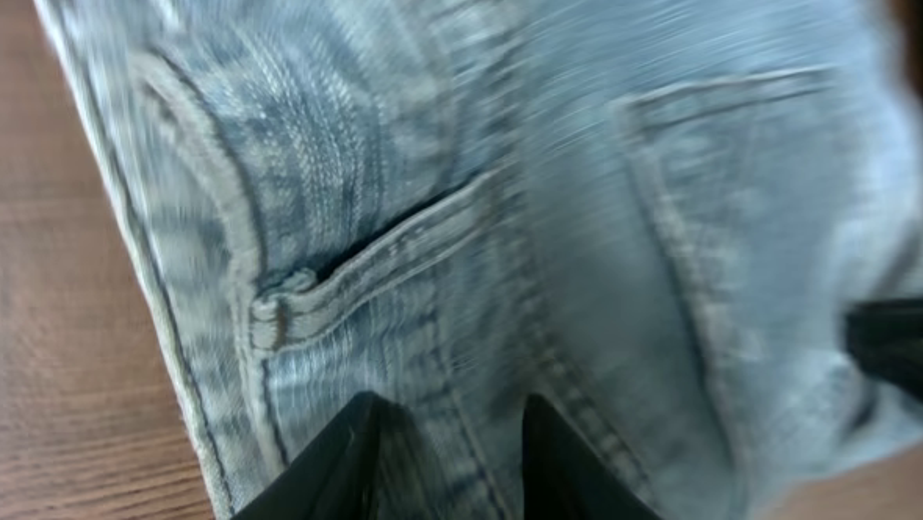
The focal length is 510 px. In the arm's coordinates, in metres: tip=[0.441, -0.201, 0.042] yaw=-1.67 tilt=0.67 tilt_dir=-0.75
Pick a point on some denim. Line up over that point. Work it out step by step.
Denim: pixel (501, 177)
Where the gripper would land: (384, 377)
Offset right in the picture ~ 0.035 m
Offset up in the picture ~ 0.055 m
Picture right, in the arm's axes = (cos(yaw), sin(yaw)) = (cos(-1.67), sin(-1.67)) = (-0.099, -0.995)
Picture up, in the arm's axes = (-sin(yaw), cos(yaw)) = (0.995, -0.099)
Move = offset right * picture right + offset up * picture up = 0.035 * (-0.099, -0.995) + 0.055 * (0.995, -0.099) = (0.051, -0.040) m
Goal = tip + move = (0.441, -0.201) + (0.051, -0.040) = (0.492, -0.241) m
Length of the move = sqrt(0.051**2 + (-0.040)**2) = 0.065 m
Lined up before moving (within 0.02 m)? 0.065 >= 0.02, so no
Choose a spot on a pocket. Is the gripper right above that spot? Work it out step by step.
Pocket: pixel (305, 306)
Where the gripper would land: (384, 377)
Offset right in the picture ~ -0.020 m
Offset up in the picture ~ 0.019 m
Picture right, in the arm's axes = (cos(yaw), sin(yaw)) = (cos(-1.67), sin(-1.67)) = (-0.099, -0.995)
Picture up, in the arm's axes = (-sin(yaw), cos(yaw)) = (0.995, -0.099)
Move = offset right * picture right + offset up * picture up = -0.020 * (-0.099, -0.995) + 0.019 * (0.995, -0.099) = (0.021, 0.018) m
Goal = tip + move = (0.441, -0.201) + (0.021, 0.018) = (0.462, -0.183) m
Length of the move = sqrt(0.021**2 + 0.018**2) = 0.028 m
Lined up (within 0.02 m)? 0.028 >= 0.02, so no
